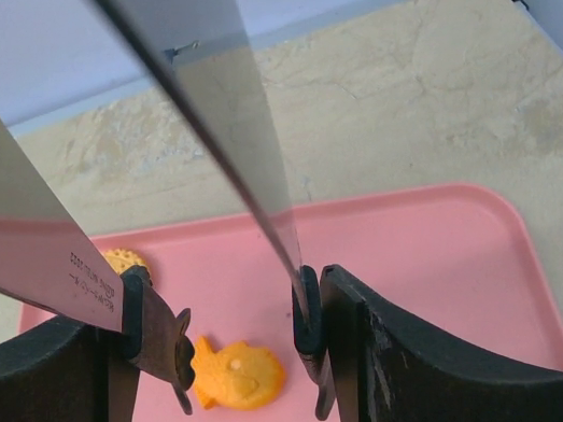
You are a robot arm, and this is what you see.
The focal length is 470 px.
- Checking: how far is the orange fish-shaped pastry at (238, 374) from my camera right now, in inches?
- 9.7 inches
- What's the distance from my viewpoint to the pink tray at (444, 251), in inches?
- 11.0 inches
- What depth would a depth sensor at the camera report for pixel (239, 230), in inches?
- 11.8 inches
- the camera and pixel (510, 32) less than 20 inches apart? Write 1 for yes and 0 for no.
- 1
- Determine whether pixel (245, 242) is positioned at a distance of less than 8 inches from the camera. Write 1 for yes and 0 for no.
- 0
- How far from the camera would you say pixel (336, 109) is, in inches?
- 13.4 inches
